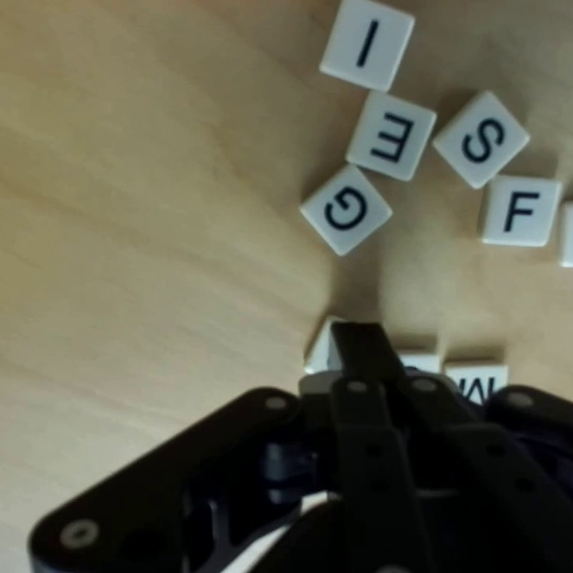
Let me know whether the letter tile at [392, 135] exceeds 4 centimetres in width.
No.

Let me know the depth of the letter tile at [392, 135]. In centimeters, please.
15.0 centimetres.

